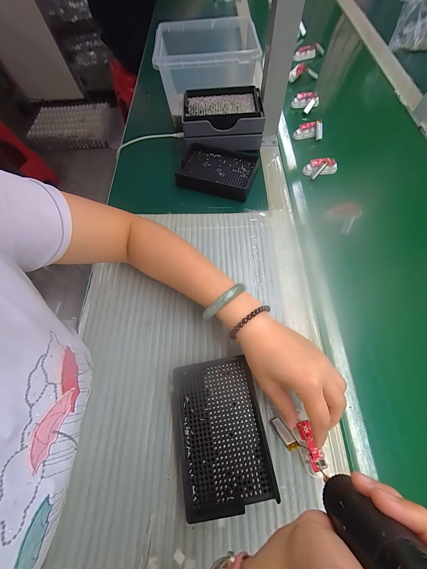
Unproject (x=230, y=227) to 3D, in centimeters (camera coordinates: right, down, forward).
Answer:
(2.9, -9.7, 37.2)

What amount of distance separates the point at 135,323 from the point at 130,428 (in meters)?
0.127

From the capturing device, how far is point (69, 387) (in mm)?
192

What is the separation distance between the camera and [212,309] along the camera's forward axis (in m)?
0.246

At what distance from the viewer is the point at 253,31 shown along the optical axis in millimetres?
459

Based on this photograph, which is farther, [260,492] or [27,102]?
[27,102]

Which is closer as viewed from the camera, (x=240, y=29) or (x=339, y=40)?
(x=240, y=29)

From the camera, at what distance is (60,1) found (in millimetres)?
1453

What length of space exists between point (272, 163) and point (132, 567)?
1.954 ft

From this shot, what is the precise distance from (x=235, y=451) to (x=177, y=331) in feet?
0.494

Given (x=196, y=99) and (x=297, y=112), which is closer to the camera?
(x=196, y=99)

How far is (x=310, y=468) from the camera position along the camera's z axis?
0.232m

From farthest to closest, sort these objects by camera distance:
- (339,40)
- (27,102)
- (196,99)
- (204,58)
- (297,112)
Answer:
(27,102) > (339,40) > (297,112) > (196,99) > (204,58)

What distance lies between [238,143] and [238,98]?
3.56 inches

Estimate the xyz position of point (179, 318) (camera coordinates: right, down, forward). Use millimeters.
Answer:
(-47, 47, 301)

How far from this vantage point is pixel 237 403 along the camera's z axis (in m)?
0.250

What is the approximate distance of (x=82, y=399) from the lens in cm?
20.8

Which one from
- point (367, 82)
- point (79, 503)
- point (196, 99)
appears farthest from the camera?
point (367, 82)

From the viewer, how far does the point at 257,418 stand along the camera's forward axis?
0.799 feet

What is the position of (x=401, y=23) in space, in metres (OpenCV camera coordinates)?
(0.493, -0.686, 0.569)

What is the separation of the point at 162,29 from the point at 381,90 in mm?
688

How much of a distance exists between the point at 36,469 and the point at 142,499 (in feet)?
0.428

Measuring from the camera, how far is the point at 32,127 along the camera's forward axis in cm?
168.1
